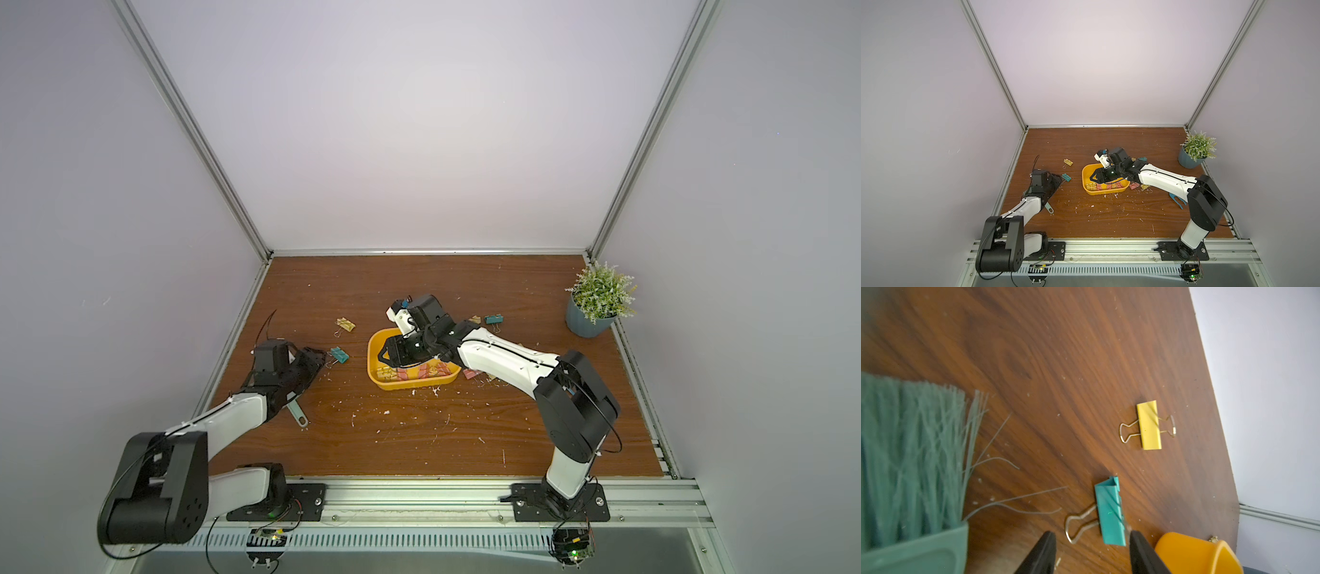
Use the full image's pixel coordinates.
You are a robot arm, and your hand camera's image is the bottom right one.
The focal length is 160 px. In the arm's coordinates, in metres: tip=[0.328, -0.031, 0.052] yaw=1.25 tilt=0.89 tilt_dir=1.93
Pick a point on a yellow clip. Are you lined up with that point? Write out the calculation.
Yellow clip: pixel (1149, 425)
Going straight down, the gripper lands at: (1057, 514)
Offset right in the picture ≈ 0.108 m
Offset up in the picture ≈ 0.071 m
Picture right, in the arm's axes = (cos(yaw), sin(yaw)) = (cos(1.25), sin(1.25)) = (0.315, 0.949)
Picture up, in the arm's axes = (-sin(yaw), cos(yaw)) = (-0.949, 0.315)
Move = offset right × picture right + offset up × picture up = 0.108 × (0.315, 0.949) + 0.071 × (-0.949, 0.315) = (-0.033, 0.125) m
Goal = tip + move = (0.328, -0.031) + (-0.033, 0.125) = (0.295, 0.094) m
Distance to move = √((-0.033)² + 0.125²) = 0.129 m
Lined up (within 0.02 m)? 0.129 ≥ 0.02, so no
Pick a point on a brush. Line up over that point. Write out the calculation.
Brush: pixel (910, 448)
Going straight down, the gripper lands at: (1057, 514)
Offset right in the picture ≈ -0.076 m
Offset up in the picture ≈ 0.048 m
Picture right, in the arm's axes = (cos(yaw), sin(yaw)) = (cos(1.25), sin(1.25)) = (0.315, 0.949)
Picture up, in the arm's axes = (-sin(yaw), cos(yaw)) = (-0.949, 0.315)
Move = offset right × picture right + offset up × picture up = -0.076 × (0.315, 0.949) + 0.048 × (-0.949, 0.315) = (-0.069, -0.057) m
Goal = tip + move = (0.328, -0.031) + (-0.069, -0.057) = (0.259, -0.088) m
Distance to move = √((-0.069)² + (-0.057)²) = 0.089 m
Lined up before the move (within 0.02 m)? 0.089 ≥ 0.02, so no
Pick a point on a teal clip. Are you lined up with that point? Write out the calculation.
Teal clip: pixel (1109, 510)
Going straight down, the gripper lands at: (1057, 514)
Offset right in the picture ≈ 0.042 m
Offset up in the picture ≈ -0.004 m
Picture right, in the arm's axes = (cos(yaw), sin(yaw)) = (cos(1.25), sin(1.25)) = (0.315, 0.949)
Picture up, in the arm's axes = (-sin(yaw), cos(yaw)) = (-0.949, 0.315)
Move = offset right × picture right + offset up × picture up = 0.042 × (0.315, 0.949) + (-0.004) × (-0.949, 0.315) = (0.017, 0.039) m
Goal = tip + move = (0.328, -0.031) + (0.017, 0.039) = (0.345, 0.008) m
Distance to move = √(0.017² + 0.039²) = 0.043 m
Lined up (within 0.02 m)? 0.043 ≥ 0.02, so no
